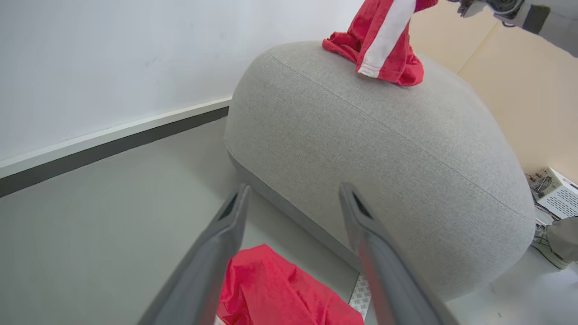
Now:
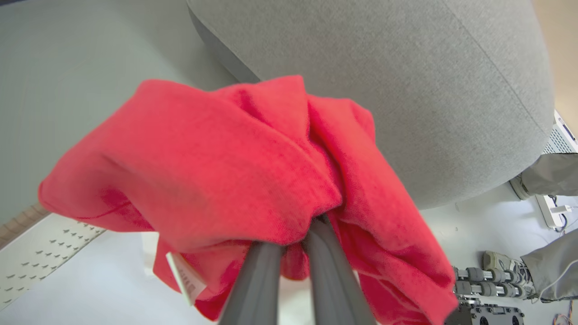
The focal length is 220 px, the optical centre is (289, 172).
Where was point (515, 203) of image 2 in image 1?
[555, 274]
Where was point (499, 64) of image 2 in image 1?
[466, 175]
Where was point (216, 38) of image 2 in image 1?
[251, 172]
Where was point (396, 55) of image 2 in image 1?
[387, 179]
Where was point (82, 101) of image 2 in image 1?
[147, 228]
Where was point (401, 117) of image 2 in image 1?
[404, 221]
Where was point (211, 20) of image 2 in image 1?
[247, 161]
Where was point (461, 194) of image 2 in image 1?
[479, 280]
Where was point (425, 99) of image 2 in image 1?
[418, 206]
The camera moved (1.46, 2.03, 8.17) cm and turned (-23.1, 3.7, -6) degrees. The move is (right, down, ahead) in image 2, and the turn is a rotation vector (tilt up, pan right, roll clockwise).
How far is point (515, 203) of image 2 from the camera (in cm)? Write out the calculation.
Same point in image 1: (555, 274)
Lens distortion: too large to triangulate
Depth ≈ 83.6 cm
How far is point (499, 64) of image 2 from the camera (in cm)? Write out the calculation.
Same point in image 1: (466, 175)
Lens distortion: too large to triangulate
Depth ≈ 21.7 cm
